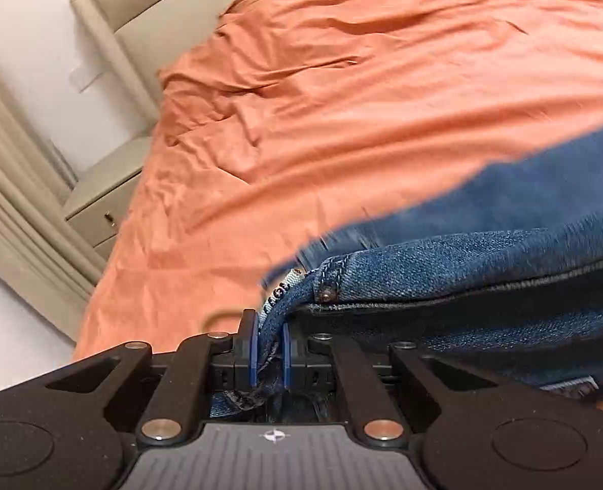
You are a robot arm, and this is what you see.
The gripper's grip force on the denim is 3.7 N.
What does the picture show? A black gripper is grasping a piece of blue denim above a bed with an orange sheet.
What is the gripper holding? Blue denim fabric
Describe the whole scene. A black two-jawed gripper at the bottom of the view pinches a blue denim garment over a bed covered with a wrinkled orange sheet. Behind and to the left are a beige headboard, a small bedside cabinet and a pale curtain against a white wall.
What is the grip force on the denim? The grip force on the denim is 3.7 N.
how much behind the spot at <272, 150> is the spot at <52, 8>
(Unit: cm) 36.3
